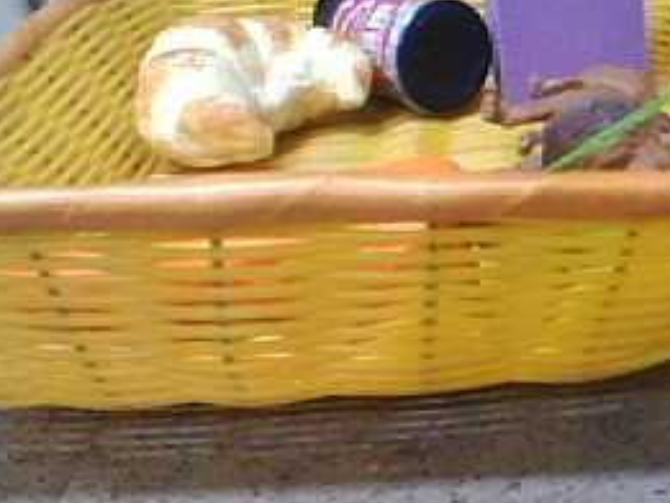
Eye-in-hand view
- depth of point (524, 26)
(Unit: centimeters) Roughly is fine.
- Around 51 centimeters.
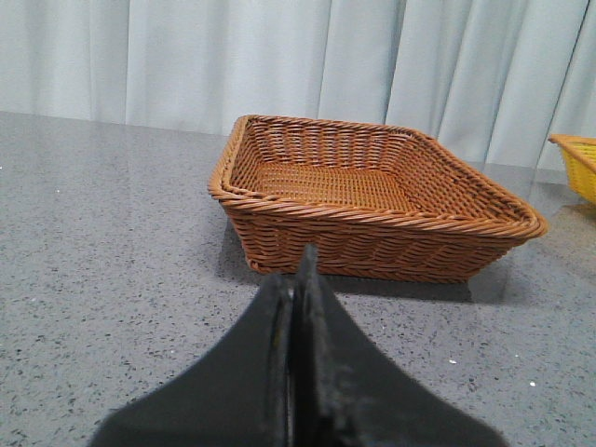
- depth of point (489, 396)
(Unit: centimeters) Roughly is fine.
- Around 25 centimeters.
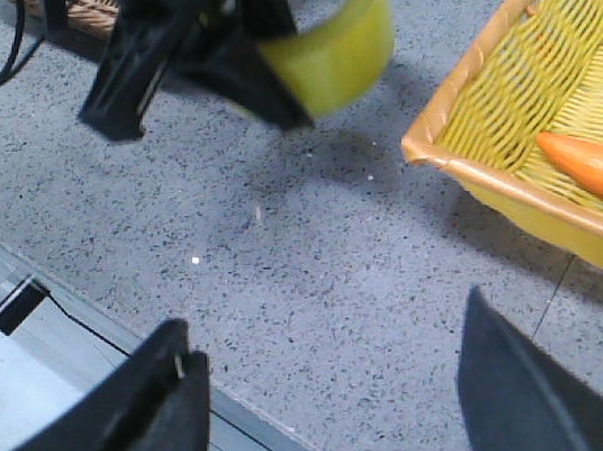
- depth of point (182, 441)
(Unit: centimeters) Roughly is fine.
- Around 10 centimeters.
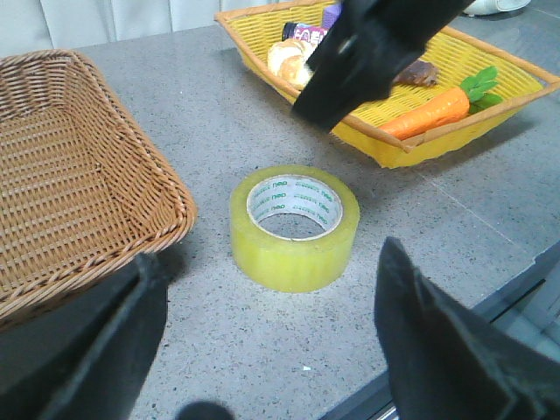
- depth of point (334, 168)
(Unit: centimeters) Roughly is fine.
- Around 48 centimeters.
